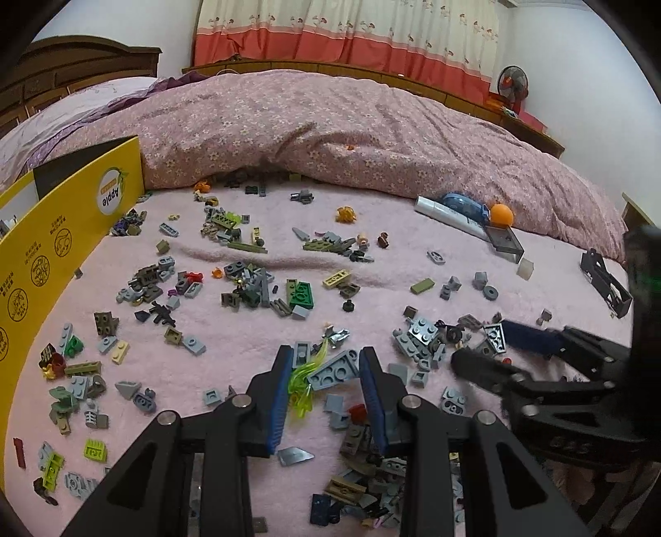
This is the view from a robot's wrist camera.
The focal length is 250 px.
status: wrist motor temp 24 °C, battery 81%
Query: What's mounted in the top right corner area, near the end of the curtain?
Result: An electric fan
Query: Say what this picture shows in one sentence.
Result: A robot gripper reaches over a bed scattered with small toy building bricks in a bedroom.
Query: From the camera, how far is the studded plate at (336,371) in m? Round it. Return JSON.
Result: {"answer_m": 0.12}
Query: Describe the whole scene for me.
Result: Lots of loose toy bricks, mostly grey and green, are spread over a pale pink bed surface with a floral cover bunched up behind them. A yellow box sits on the left, and black gripper parts fill the bottom and right edges. Behind the bed are a wooden headboard, a cream and coral curtain and white walls.
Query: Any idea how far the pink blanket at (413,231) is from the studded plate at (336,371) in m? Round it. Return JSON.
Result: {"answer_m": 0.20}
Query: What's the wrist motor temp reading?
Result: 24 °C
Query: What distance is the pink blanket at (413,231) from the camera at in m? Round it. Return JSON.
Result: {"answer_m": 0.26}
